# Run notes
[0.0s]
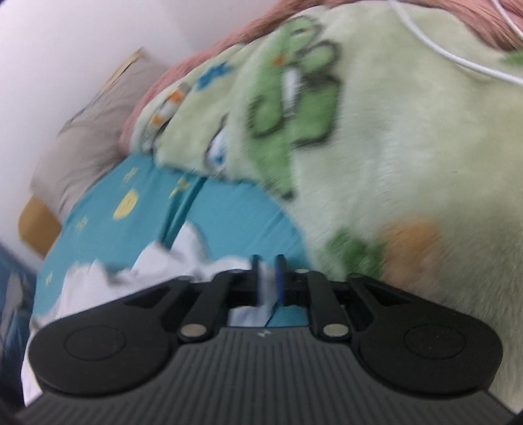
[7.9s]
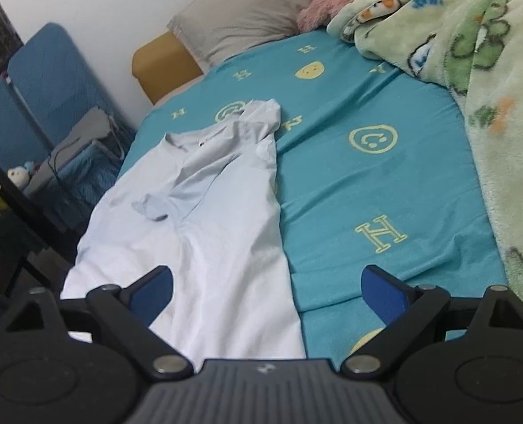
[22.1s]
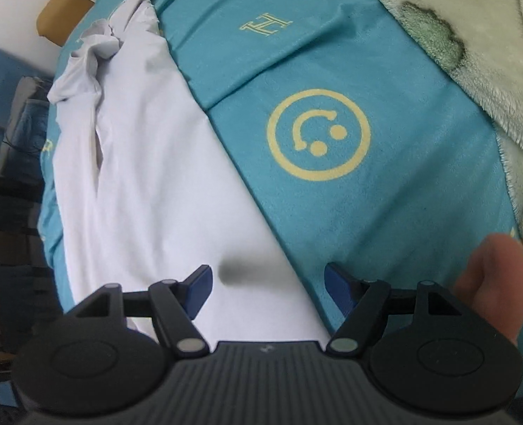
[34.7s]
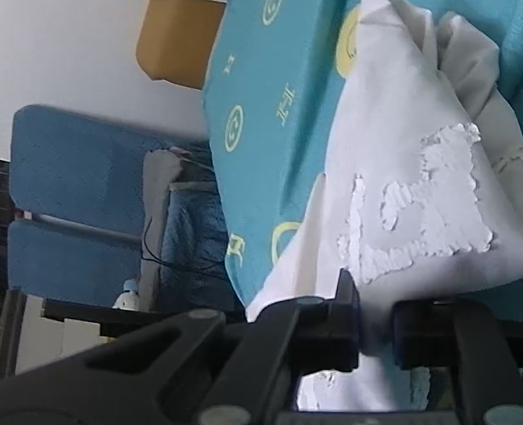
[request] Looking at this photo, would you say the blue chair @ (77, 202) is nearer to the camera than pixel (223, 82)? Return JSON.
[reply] {"answer": false}
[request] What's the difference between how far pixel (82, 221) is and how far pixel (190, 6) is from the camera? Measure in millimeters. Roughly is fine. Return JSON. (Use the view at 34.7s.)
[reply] {"answer_mm": 442}
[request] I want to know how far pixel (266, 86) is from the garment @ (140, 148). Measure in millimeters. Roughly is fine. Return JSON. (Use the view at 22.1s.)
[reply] {"answer_mm": 121}
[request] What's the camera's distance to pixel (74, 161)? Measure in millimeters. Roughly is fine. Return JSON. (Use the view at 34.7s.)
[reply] {"answer_mm": 1427}
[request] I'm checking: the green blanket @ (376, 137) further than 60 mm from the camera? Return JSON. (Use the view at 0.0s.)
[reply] {"answer": true}
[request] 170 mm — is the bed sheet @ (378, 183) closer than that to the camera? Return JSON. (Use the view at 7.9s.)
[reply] {"answer": false}
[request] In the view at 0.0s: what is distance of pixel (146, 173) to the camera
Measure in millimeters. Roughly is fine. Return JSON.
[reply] {"answer_mm": 495}
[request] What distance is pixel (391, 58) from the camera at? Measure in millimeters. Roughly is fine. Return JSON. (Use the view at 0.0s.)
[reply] {"answer_mm": 100}
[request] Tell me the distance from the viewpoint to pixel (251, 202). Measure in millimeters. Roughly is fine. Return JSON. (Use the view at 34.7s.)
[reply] {"answer_mm": 601}
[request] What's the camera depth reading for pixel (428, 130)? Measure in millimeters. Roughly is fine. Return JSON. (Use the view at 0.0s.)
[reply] {"answer_mm": 78}
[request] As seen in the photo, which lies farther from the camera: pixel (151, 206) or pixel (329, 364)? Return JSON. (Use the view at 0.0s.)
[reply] {"answer": "pixel (151, 206)"}
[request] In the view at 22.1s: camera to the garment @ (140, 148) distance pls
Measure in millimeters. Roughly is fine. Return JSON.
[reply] {"answer_mm": 211}
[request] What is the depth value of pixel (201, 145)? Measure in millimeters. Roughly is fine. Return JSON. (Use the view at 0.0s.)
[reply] {"answer_mm": 312}
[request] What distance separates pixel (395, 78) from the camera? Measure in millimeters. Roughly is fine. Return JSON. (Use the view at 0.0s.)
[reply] {"answer_mm": 95}
